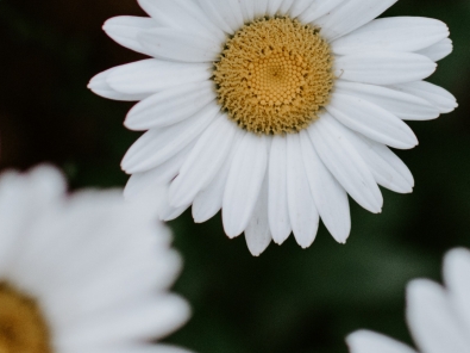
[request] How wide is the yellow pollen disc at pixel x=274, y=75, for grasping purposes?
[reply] 2.0 cm
